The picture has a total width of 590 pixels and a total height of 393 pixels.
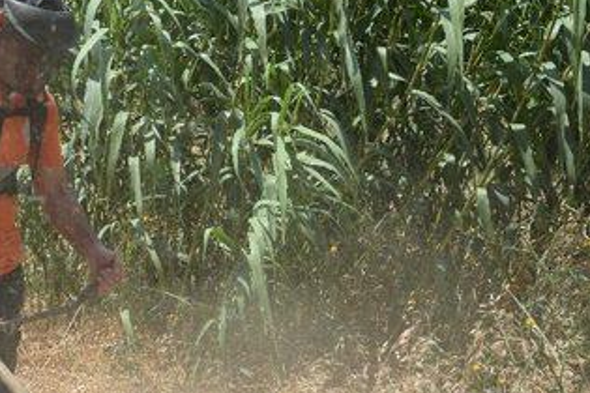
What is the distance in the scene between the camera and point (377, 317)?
40.6ft

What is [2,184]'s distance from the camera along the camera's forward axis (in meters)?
11.0

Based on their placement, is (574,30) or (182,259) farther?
(182,259)

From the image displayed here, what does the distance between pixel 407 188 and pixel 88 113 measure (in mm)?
1194

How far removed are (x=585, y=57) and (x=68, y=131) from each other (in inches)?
132

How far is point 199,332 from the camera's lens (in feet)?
42.3

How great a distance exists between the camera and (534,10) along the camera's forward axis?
1173cm

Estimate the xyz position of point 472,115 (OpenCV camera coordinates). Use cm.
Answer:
(57, -26, 1138)

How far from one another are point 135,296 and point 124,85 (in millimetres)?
820

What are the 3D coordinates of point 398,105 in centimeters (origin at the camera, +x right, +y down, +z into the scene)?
(35, -31, 1199)

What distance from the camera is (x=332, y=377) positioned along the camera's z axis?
12089 mm

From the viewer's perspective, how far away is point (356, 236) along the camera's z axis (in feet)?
40.3

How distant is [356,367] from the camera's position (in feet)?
39.9

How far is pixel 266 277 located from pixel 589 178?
1.23 metres

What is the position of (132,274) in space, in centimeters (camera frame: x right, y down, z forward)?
(-62, 29, 1327)

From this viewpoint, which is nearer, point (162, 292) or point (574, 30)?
point (574, 30)

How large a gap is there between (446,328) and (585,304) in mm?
938

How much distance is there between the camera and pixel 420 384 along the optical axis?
10.9 metres

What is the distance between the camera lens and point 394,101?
12.1m

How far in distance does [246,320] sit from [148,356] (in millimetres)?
938
